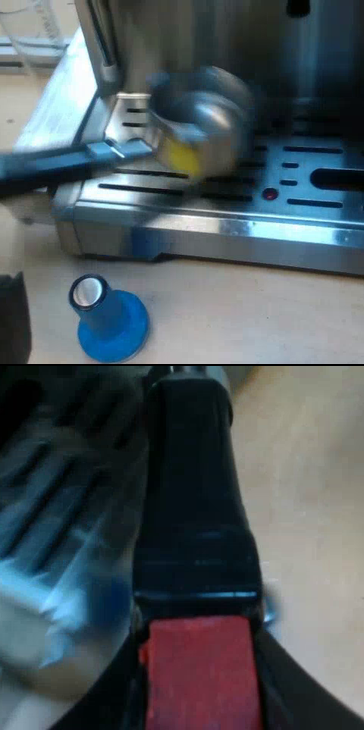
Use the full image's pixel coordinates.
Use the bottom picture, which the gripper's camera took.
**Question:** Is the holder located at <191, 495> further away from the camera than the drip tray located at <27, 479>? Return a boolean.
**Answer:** False

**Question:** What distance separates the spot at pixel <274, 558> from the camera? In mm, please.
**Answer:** About 274 mm.

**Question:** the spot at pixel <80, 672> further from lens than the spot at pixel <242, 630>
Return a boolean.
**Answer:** True

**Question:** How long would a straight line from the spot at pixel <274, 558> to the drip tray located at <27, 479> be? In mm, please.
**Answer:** About 145 mm.

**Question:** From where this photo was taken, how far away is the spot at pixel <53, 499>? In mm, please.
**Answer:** About 215 mm.

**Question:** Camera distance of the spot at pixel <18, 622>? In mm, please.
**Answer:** About 191 mm.

